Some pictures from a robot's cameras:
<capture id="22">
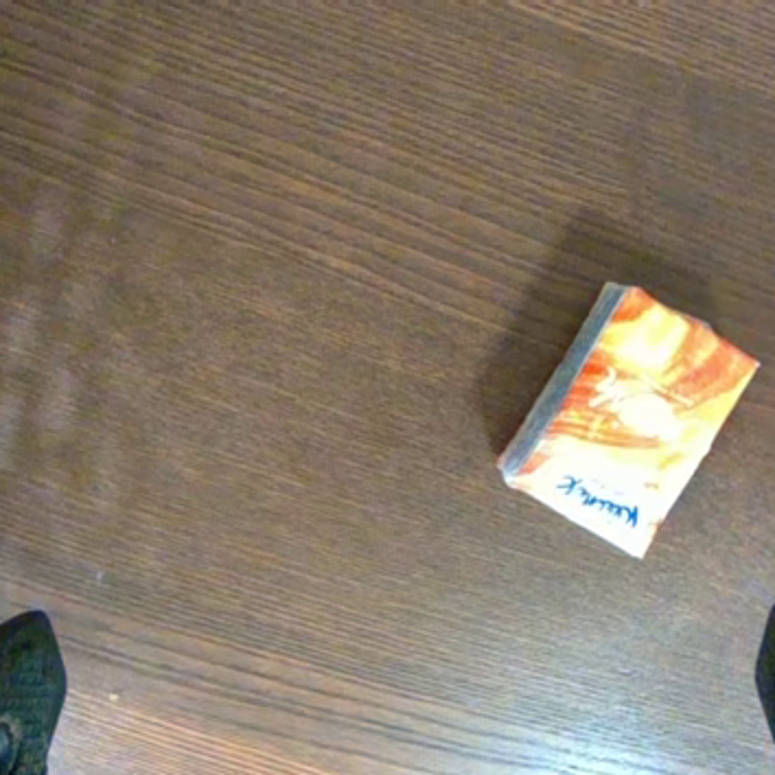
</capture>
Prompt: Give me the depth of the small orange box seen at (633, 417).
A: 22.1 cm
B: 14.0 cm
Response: A

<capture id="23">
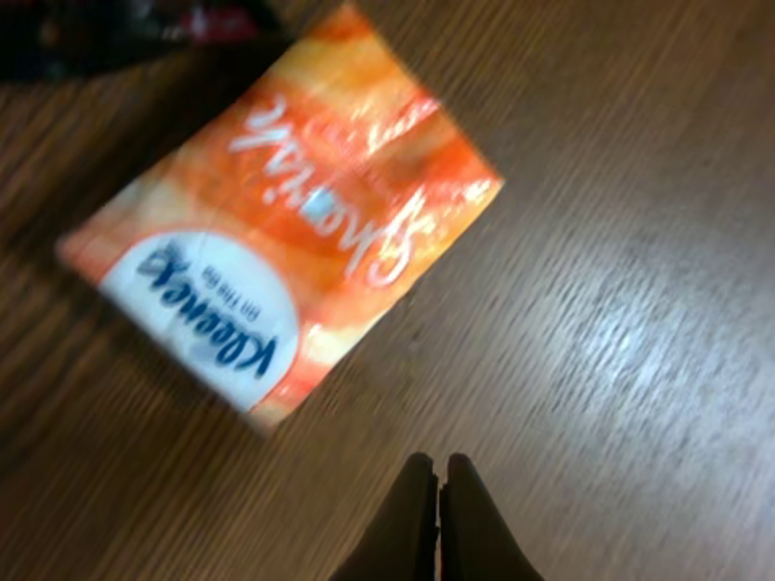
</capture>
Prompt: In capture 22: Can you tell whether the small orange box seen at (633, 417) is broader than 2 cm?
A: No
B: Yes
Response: B

